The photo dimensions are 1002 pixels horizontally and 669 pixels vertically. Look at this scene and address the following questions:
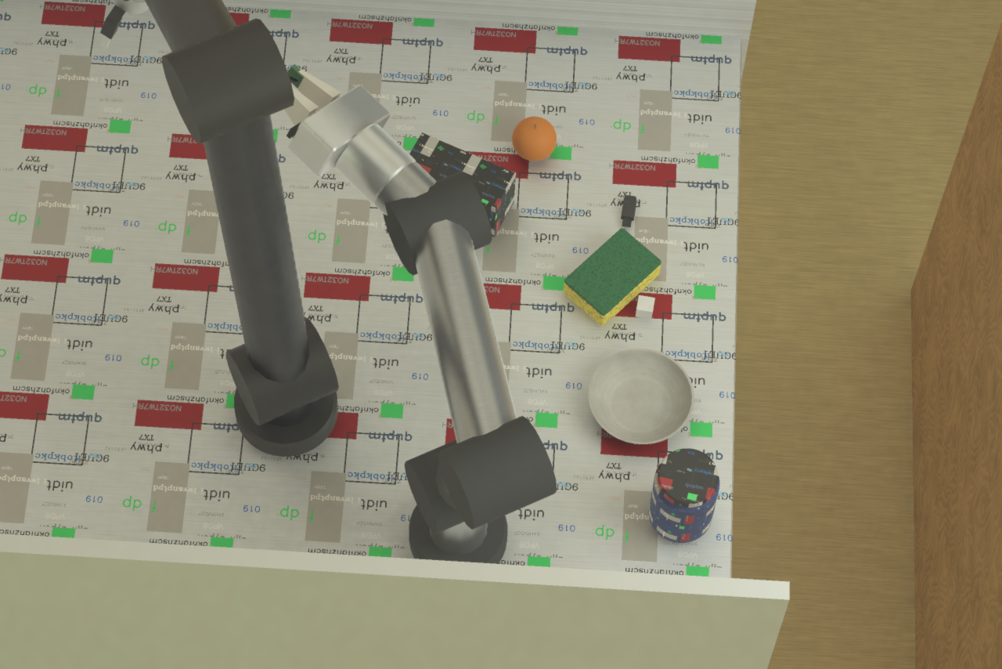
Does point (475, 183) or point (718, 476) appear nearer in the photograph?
point (718, 476)

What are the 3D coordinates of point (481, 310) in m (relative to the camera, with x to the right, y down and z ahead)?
(-0.022, -0.028, 3.142)

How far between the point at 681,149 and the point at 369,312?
0.49 meters

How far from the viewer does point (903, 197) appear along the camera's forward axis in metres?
4.53

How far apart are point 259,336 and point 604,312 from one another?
0.51 metres

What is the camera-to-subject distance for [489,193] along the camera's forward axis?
355.7cm

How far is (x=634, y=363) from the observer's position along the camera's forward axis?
352.1 centimetres

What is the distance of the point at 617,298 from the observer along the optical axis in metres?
3.54

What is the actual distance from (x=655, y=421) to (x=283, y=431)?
0.48 m

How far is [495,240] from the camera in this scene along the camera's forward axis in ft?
11.86

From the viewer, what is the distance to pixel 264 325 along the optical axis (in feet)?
10.61

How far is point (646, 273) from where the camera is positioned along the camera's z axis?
11.670ft

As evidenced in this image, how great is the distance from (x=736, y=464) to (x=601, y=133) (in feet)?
2.65

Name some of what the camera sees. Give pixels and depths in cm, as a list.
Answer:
- bowl (641, 395): 351.3 cm
- block (645, 307): 355.2 cm

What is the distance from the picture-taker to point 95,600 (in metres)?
2.92

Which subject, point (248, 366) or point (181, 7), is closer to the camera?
point (181, 7)

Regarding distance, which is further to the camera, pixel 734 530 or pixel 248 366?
pixel 734 530

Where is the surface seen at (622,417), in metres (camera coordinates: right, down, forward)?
(0.157, 0.107, 3.499)
